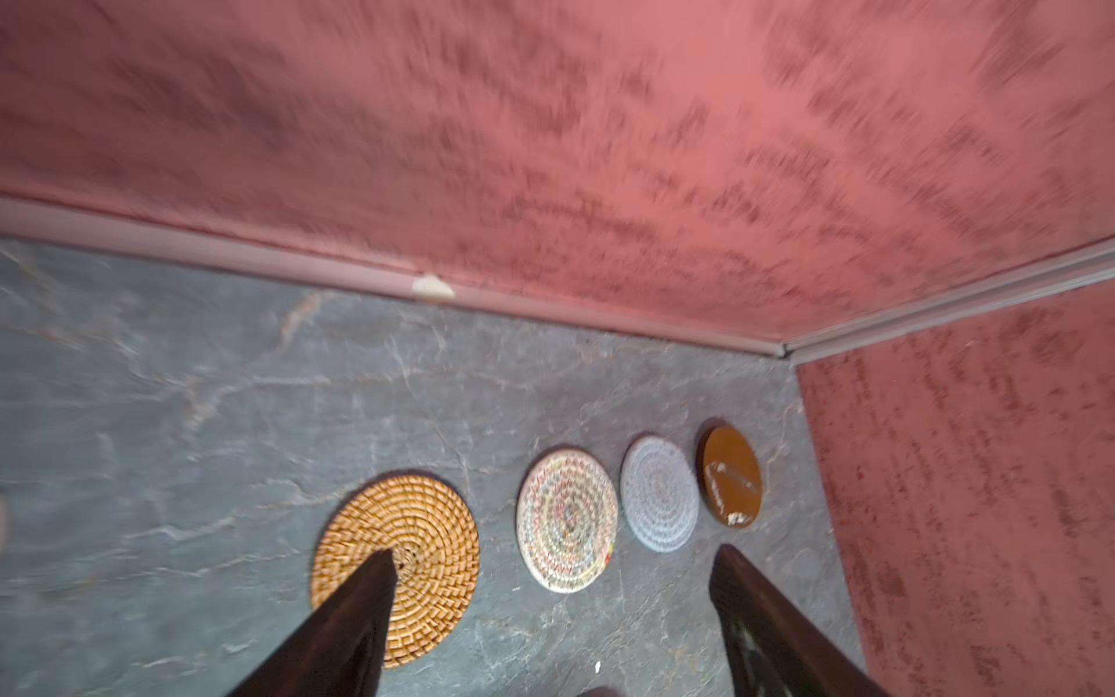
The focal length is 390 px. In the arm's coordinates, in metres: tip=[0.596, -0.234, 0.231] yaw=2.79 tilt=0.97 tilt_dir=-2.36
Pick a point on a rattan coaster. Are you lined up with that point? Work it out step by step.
Rattan coaster: pixel (408, 514)
Where the gripper would land, going straight down: (378, 537)
Gap right in the picture: about 0.016 m
Gap up in the picture: about 0.013 m
Picture right, in the arm's axes = (cos(yaw), sin(yaw)) = (cos(2.79), sin(2.79)) = (-0.939, 0.344)
Picture up, in the arm's axes = (-sin(yaw), cos(yaw)) = (-0.344, -0.939)
Move = gap right * picture right + gap up * picture up = 0.016 * (-0.939, 0.344) + 0.013 * (-0.344, -0.939) = (-0.019, -0.007) m
Target = tip + move = (0.596, -0.234) + (-0.019, -0.007) = (0.577, -0.241) m
Length of the move = sqrt((-0.019)^2 + (-0.007)^2) = 0.02025 m
Lined up (within 0.02 m)? 0.02025 >= 0.02, so no
